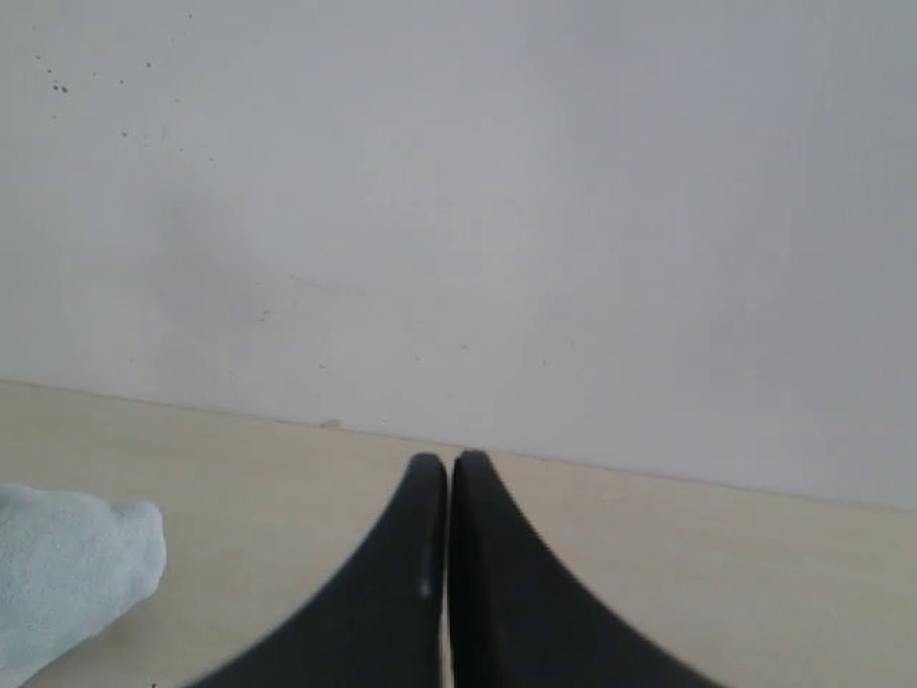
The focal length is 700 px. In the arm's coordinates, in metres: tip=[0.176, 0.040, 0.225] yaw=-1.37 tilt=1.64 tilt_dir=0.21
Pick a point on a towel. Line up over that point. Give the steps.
Towel: pixel (63, 579)
Spot straight below the gripper: below the image
Gap right in the image ~ -0.191 m
Gap up in the image ~ 0.210 m
Image right, in the arm's axes = (cos(yaw), sin(yaw)) = (cos(-1.37), sin(-1.37)) = (0.199, -0.980)
Image up, in the arm's axes = (-sin(yaw), cos(yaw)) = (0.980, 0.199)
Move = gap right * image right + gap up * image up = -0.191 * (0.199, -0.980) + 0.210 * (0.980, 0.199) = (0.168, 0.229) m
Target = tip + move = (0.176, 0.040) + (0.168, 0.229) = (0.344, 0.269) m
Distance to move = sqrt(0.168**2 + 0.229**2) = 0.284 m
Lined up to begin with (within 0.02 m)? 0.284 >= 0.02, so no
